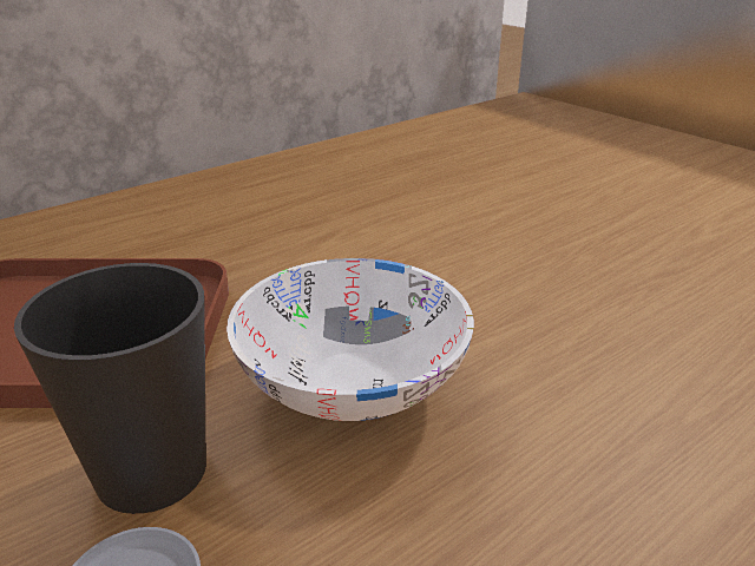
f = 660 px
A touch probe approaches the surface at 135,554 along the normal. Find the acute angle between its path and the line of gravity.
1 degree
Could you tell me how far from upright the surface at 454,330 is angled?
27 degrees
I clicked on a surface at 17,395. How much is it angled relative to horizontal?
90 degrees
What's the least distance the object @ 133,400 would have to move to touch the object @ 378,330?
0.023 metres
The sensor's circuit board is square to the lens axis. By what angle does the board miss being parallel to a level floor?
60 degrees
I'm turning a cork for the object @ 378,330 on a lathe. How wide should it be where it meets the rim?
0.146 metres
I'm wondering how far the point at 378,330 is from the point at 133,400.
0.206 metres
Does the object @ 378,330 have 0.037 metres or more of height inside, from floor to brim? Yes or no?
Yes
